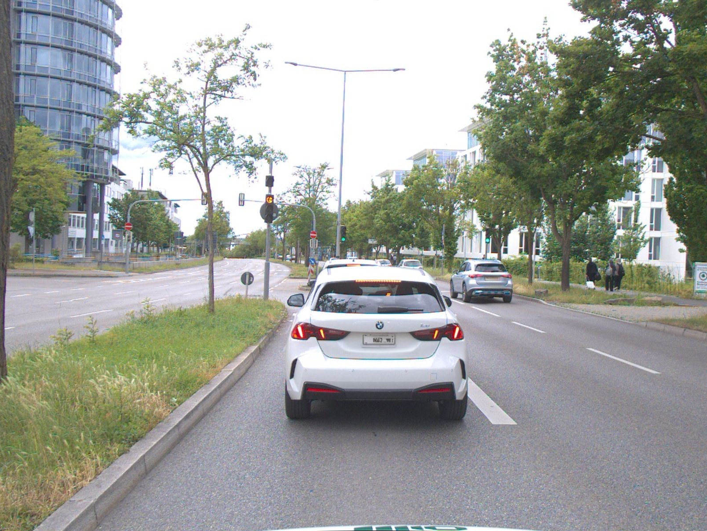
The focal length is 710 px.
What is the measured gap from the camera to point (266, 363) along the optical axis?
10.9m

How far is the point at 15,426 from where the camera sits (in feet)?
17.7

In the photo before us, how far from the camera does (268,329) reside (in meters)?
14.5

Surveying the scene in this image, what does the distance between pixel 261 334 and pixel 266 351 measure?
38.6 inches

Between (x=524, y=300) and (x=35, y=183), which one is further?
(x=35, y=183)

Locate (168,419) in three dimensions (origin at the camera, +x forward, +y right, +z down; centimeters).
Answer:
(631, -162, 129)

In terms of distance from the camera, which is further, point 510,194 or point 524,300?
point 510,194

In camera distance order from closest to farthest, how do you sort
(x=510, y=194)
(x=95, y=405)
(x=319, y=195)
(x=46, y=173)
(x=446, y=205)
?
(x=95, y=405) → (x=510, y=194) → (x=46, y=173) → (x=446, y=205) → (x=319, y=195)

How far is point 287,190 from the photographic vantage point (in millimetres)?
78767

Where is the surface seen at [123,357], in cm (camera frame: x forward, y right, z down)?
(934, -298, 113)

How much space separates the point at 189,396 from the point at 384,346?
7.54ft

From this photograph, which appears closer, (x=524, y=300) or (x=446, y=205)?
(x=524, y=300)

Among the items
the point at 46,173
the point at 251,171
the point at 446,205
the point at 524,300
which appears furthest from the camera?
the point at 446,205

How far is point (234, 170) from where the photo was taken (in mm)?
15182

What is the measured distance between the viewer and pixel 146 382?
711cm

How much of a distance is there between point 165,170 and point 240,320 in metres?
4.25

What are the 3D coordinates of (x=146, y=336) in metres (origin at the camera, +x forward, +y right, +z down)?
(11.85, -3.39, 1.12)

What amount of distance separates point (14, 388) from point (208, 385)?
2.59 metres

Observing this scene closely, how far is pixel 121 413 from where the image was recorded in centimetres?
594

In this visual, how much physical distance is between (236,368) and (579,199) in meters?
25.9

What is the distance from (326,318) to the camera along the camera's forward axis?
6.50 meters

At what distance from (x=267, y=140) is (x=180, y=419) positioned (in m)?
10.3

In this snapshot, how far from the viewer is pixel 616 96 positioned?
776 inches
